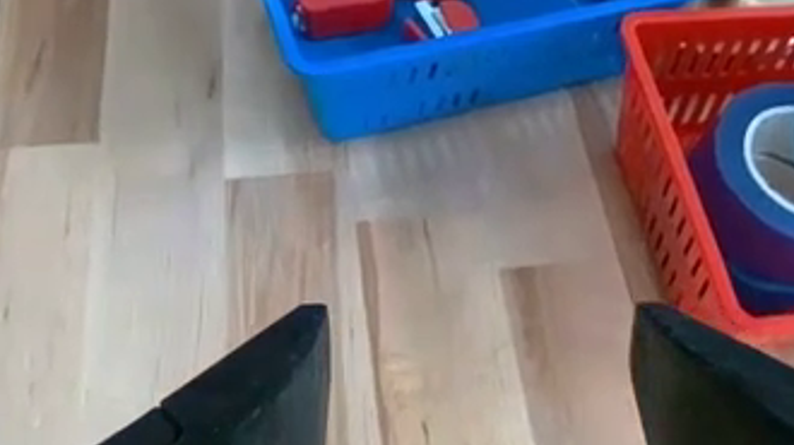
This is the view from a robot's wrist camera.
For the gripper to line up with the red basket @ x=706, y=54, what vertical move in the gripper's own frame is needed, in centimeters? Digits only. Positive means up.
+0.8
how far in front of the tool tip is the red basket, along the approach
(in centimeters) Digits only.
17.7
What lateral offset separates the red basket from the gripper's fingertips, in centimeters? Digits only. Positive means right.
+8.9
